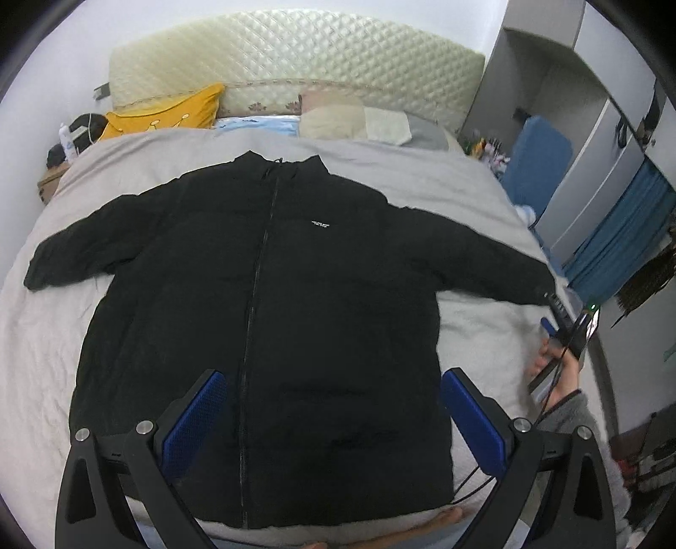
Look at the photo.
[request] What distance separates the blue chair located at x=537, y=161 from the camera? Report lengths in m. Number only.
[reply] 0.712
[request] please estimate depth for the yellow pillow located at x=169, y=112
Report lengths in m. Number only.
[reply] 0.703
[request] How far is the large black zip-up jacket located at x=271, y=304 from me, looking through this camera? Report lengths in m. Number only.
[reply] 0.355
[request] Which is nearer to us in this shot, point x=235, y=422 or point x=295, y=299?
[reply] point x=235, y=422
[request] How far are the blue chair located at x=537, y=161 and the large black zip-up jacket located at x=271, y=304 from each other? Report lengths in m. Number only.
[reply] 1.132
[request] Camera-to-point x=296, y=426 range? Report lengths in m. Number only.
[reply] 0.265
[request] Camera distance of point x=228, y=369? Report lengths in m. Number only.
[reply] 0.296
